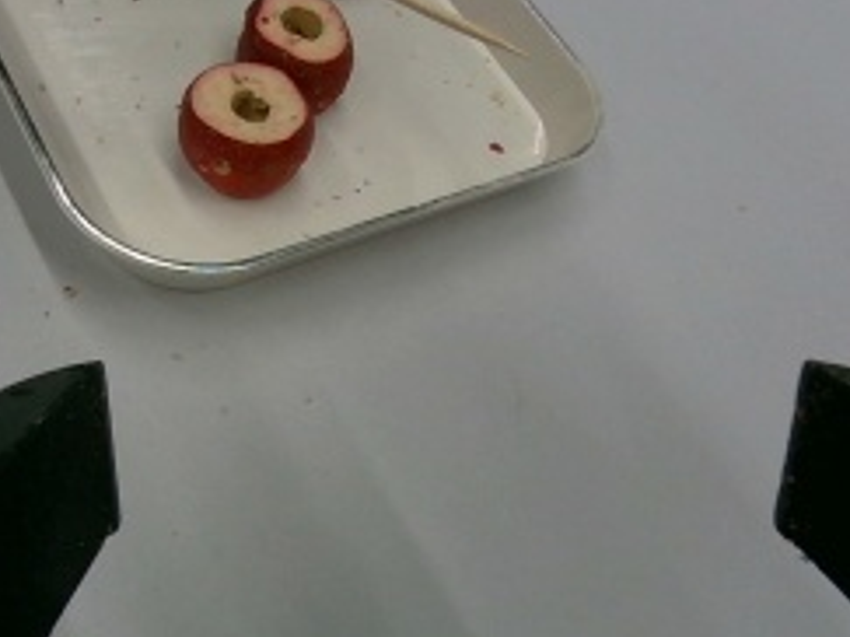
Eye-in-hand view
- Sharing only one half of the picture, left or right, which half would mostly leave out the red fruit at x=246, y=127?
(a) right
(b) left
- (a)
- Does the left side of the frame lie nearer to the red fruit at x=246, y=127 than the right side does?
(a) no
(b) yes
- (b)
